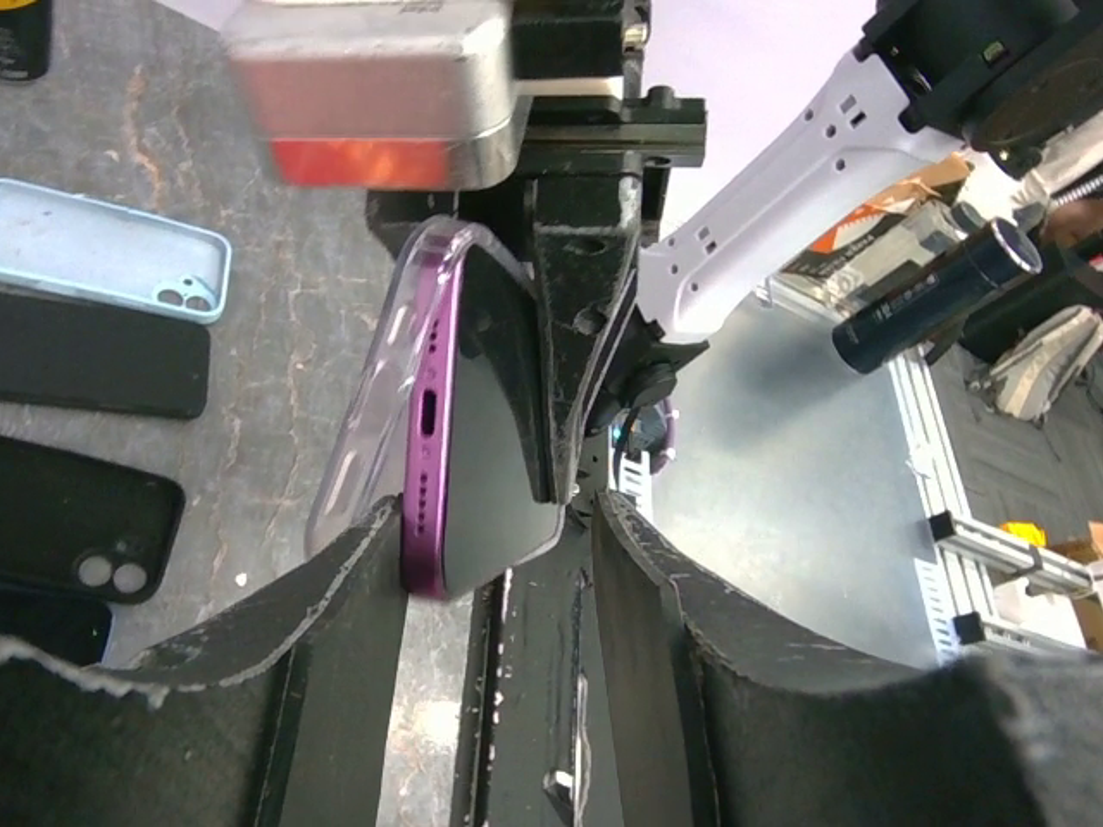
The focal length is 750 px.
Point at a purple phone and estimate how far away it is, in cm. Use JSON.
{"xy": [483, 516], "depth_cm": 15.7}
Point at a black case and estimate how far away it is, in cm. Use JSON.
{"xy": [21, 348], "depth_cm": 43.2}
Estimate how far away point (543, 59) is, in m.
0.105
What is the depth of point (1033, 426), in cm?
296.7
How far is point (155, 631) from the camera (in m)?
0.403
